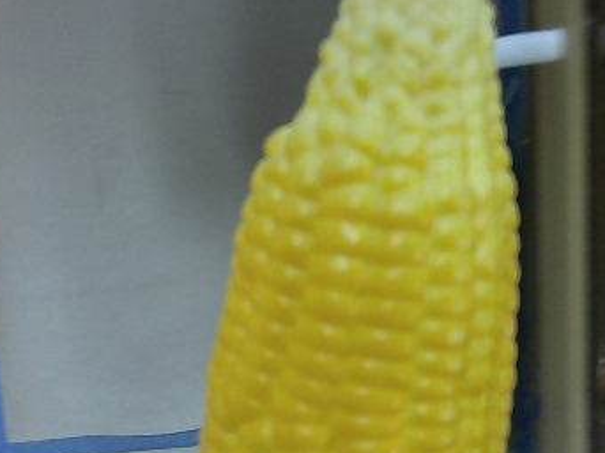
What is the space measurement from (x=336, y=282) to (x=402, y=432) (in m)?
0.022

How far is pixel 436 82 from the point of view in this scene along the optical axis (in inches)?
4.16

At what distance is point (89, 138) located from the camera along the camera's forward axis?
0.367 m

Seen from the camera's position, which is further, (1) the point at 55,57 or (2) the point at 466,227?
(1) the point at 55,57

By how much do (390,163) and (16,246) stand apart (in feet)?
0.988

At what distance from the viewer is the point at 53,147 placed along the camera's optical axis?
366 millimetres

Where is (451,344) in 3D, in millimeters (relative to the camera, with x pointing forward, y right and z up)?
(108, 20, -16)

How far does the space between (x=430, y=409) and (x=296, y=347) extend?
2.0cm

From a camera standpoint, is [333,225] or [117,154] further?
[117,154]

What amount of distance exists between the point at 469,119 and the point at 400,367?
33 millimetres

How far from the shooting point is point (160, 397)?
38.3 cm

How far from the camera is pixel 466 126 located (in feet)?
0.353

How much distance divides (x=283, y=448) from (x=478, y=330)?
0.031 metres

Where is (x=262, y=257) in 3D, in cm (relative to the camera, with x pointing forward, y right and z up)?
(11.0, -0.5, -0.4)

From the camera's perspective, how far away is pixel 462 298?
108 millimetres

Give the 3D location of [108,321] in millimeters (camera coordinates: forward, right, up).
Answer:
(377, -91, -44)

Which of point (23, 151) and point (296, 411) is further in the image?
point (23, 151)

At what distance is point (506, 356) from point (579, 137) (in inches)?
7.60

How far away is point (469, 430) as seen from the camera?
0.367 ft

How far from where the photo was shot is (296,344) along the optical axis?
0.352 ft

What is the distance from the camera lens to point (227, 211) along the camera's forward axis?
14.81 inches
